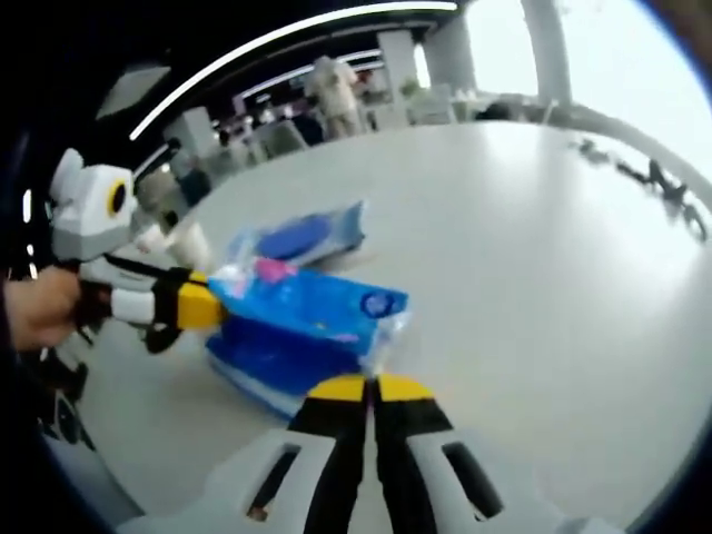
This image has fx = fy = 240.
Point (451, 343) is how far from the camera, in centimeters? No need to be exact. Around 16 cm.
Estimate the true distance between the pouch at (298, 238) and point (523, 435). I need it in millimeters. Around 303 mm.
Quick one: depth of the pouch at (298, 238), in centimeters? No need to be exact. Around 29 cm.
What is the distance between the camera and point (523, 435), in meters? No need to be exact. Around 0.10 m.
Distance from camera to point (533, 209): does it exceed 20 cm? Yes.
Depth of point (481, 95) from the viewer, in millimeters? Around 2648 mm.
